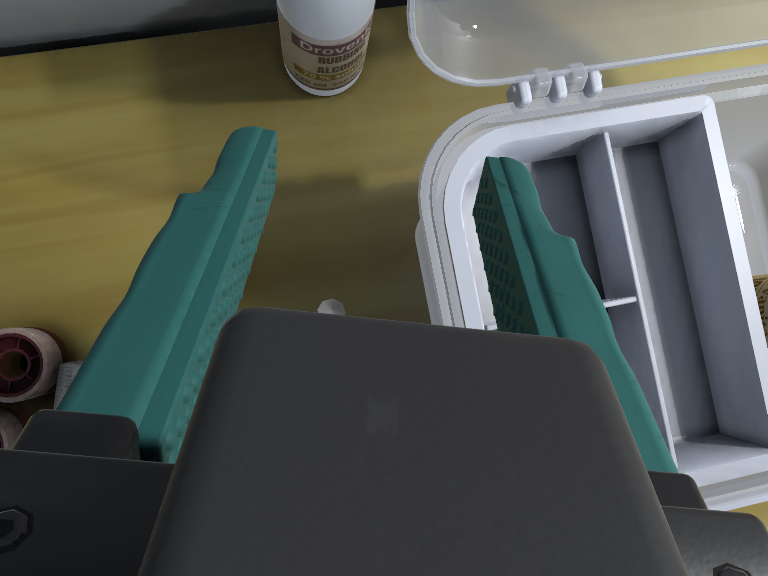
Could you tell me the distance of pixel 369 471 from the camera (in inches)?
1.54

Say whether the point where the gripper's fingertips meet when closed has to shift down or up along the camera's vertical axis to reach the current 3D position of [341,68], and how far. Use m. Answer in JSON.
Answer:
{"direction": "up", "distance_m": 0.073}

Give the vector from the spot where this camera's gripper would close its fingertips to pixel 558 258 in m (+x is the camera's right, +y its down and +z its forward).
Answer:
(0.036, 0.024, -0.041)

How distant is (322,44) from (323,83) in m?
0.043

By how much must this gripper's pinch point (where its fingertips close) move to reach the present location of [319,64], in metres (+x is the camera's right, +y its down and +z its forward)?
(-0.028, -0.072, 0.125)

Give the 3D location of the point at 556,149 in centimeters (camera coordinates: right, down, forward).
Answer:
(7.0, -5.6, 25.9)

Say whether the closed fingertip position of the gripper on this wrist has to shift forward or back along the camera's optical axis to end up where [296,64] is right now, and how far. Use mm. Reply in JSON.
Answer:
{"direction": "forward", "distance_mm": 136}

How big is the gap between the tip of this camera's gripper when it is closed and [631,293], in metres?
0.131

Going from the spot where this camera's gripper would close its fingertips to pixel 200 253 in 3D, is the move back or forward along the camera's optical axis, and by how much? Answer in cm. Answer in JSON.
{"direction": "back", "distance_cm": 5.6}

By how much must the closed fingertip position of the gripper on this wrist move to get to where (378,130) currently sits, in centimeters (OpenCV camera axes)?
(-0.1, -5.3, 17.0)

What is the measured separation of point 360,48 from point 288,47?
0.033m

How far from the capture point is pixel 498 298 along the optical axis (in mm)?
131

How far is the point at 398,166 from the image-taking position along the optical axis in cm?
33.6

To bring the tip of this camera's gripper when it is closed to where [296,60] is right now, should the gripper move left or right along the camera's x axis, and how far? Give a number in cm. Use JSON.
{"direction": "left", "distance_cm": 3.9}

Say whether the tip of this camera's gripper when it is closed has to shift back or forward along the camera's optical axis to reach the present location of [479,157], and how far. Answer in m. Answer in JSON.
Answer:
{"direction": "forward", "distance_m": 0.073}

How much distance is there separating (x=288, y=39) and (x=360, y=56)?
0.120 ft

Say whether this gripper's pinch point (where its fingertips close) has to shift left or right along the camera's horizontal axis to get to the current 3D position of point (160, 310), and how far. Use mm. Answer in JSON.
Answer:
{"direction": "left", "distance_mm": 33}

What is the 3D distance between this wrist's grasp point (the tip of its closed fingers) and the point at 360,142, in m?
0.175

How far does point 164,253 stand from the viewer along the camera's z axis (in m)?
0.109

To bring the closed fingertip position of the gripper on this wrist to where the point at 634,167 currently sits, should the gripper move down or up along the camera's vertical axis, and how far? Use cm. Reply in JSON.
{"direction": "up", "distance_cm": 2.2}
